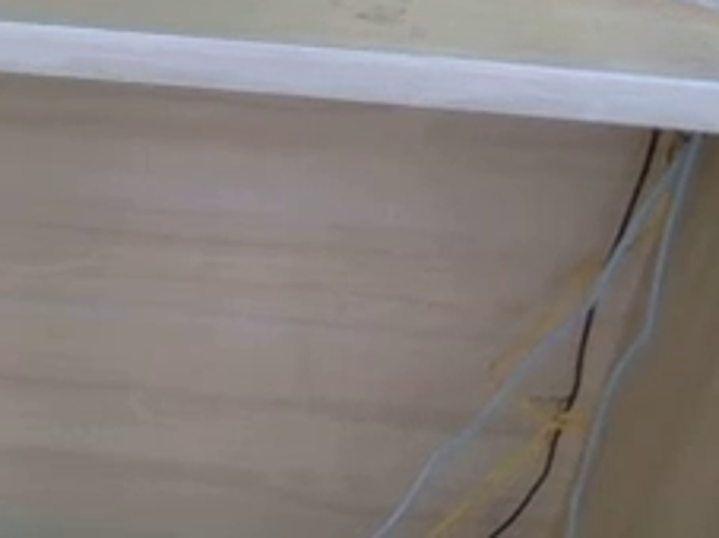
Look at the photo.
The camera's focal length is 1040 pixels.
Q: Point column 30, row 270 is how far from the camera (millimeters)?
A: About 969 millimeters.
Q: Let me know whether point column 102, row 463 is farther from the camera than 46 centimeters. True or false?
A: True.
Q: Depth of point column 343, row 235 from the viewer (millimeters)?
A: About 953 millimeters.
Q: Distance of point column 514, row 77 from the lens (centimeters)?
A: About 36.7 centimeters.
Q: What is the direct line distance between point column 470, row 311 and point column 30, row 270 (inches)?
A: About 16.7 inches.
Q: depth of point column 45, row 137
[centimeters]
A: About 88.1 centimeters.
